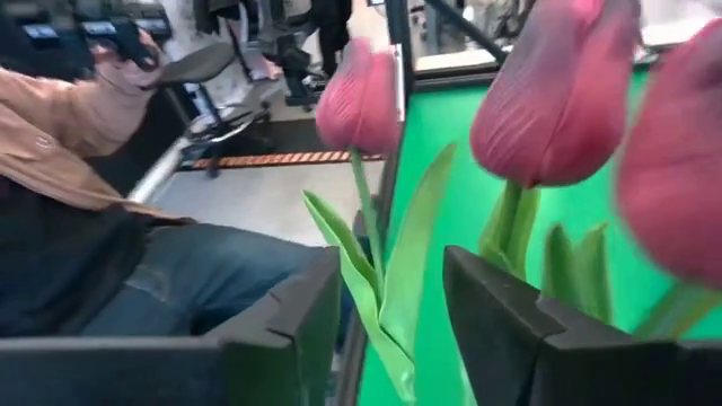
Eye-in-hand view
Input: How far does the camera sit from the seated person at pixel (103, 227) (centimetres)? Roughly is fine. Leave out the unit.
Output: 65
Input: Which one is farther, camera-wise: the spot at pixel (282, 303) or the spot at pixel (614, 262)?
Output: spot at pixel (614, 262)
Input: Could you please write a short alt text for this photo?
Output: Pinkish-red tulips stand before an open black gripper, with a green surface and a seated person behind them.
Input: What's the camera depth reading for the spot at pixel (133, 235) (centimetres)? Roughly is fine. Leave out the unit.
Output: 70
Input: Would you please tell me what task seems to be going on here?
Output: The gripper seems to be lining up to grasp one of the tulips.
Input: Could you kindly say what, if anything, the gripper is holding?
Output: Apparently nothing; its jaws look open
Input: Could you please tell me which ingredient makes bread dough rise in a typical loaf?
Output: Yeast
